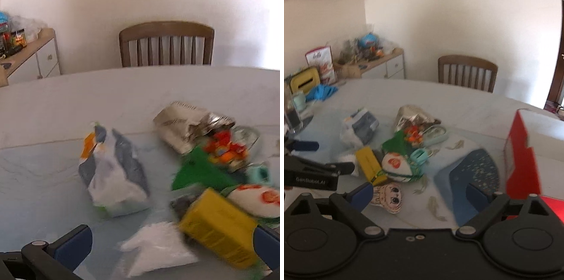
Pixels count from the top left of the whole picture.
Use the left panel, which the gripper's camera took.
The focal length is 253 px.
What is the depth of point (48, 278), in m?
0.07
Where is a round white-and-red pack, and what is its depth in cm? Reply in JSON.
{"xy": [260, 202], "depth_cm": 20.9}
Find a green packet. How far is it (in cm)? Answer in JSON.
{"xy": [199, 171], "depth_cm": 29.6}
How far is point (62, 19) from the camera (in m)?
0.98
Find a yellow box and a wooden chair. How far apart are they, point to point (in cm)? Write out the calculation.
Yellow box: at (220, 229), depth ≈ 18.9 cm
Wooden chair: at (166, 29), depth ≈ 105.1 cm
Offset across the image ≈ 68.4 cm
Depth offset = 105.1 - 18.9 = 86.2 cm
Distance = √(offset across the image² + depth offset²) = √(68.4² + 86.2²) = 110.0 cm
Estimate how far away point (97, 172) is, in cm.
21.4
